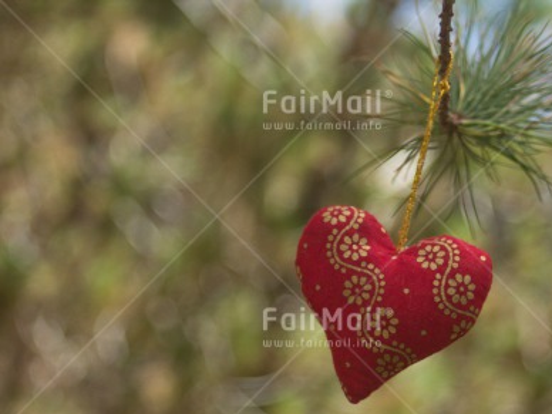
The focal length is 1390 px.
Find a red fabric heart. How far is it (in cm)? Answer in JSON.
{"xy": [386, 295], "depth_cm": 55.8}
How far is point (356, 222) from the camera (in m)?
0.57
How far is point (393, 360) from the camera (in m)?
0.56
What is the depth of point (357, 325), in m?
0.56
